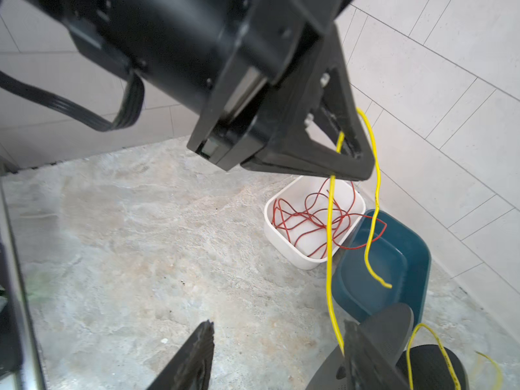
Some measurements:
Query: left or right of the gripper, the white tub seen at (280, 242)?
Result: right
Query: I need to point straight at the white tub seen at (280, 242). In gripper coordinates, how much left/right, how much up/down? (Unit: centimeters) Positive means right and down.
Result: 1.2, 15.7
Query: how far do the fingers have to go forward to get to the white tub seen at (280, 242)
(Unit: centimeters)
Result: 29.1
